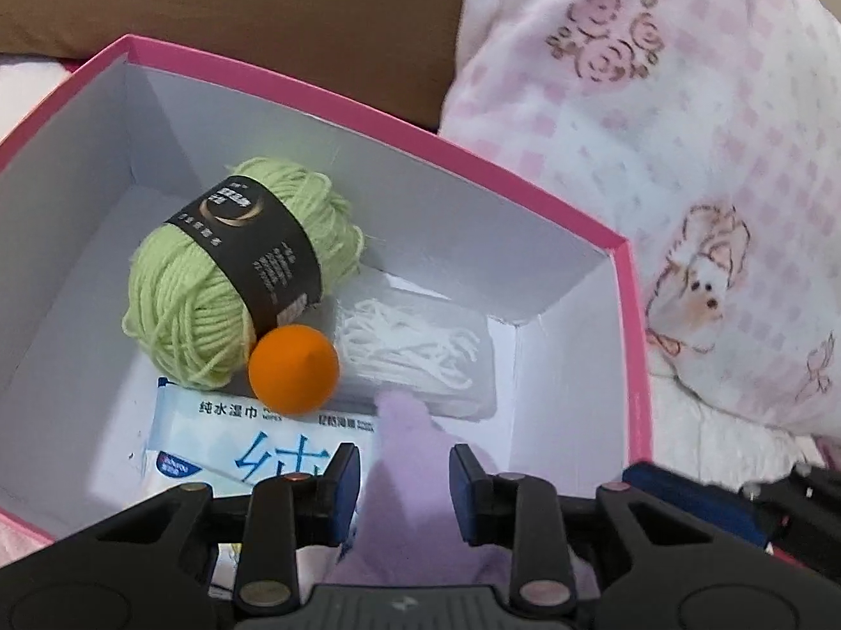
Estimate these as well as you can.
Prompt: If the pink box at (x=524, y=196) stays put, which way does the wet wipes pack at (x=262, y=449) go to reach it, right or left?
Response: Right.

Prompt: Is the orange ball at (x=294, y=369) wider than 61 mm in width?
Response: No.

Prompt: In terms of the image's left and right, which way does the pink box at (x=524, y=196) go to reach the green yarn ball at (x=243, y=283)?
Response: Left.

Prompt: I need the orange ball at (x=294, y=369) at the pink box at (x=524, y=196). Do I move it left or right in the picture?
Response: Right.

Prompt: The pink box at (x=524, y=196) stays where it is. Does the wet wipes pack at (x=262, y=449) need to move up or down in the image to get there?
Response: Up.

